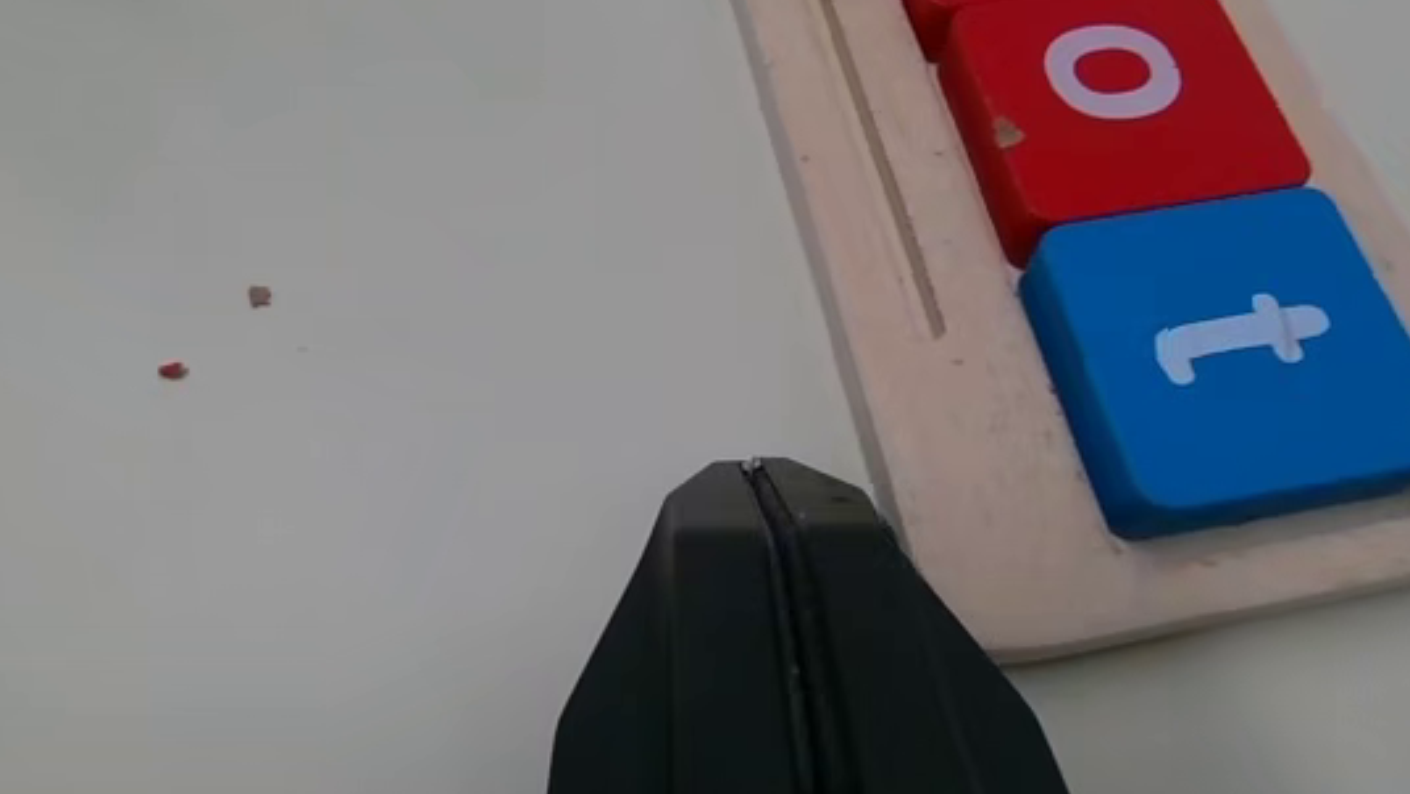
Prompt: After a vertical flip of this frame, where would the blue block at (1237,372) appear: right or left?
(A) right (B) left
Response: A

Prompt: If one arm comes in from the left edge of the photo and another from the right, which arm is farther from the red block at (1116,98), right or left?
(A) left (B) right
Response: A

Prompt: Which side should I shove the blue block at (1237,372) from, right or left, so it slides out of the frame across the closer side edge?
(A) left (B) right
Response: A

